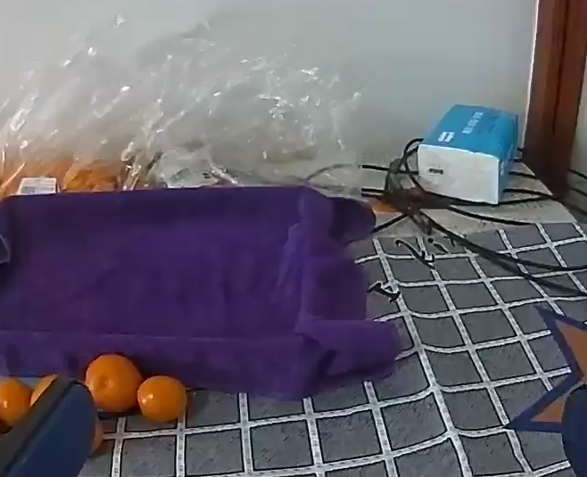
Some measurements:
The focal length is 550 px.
which one closer to camera, pixel (x=516, y=423) or pixel (x=556, y=95)?
pixel (x=516, y=423)

So how far away from us is pixel (x=495, y=464) in this picture? Round it.
29 centimetres

Could you estimate how far pixel (x=354, y=4) is from the camera? Round it.
61 centimetres

the depth at pixel (x=210, y=2)? Round it.
59 centimetres

From where the camera sits, does pixel (x=386, y=149) lie nearer than pixel (x=110, y=9)?
no

how far is pixel (x=516, y=423) from pixel (x=210, y=2) in real life
Round it.
53 centimetres

